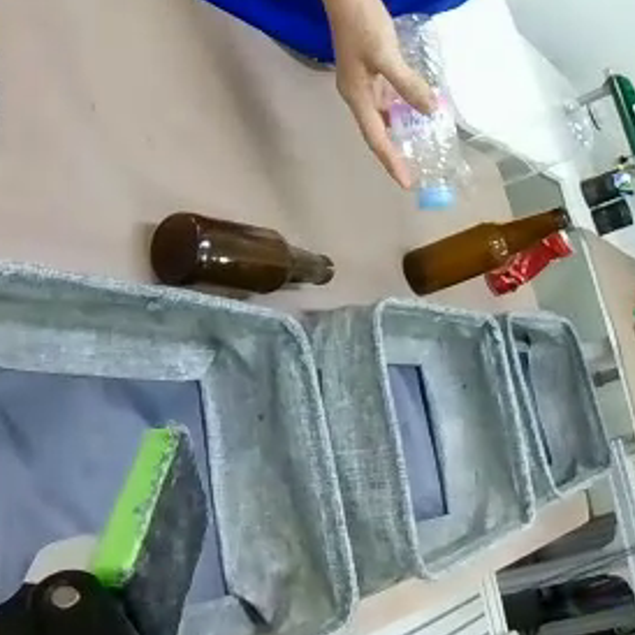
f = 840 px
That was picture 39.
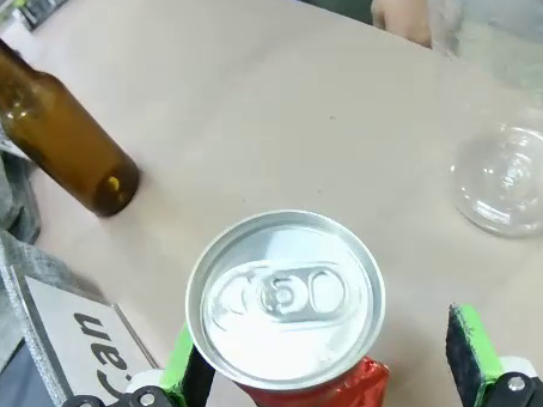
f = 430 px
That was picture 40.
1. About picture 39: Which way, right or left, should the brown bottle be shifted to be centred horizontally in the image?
right
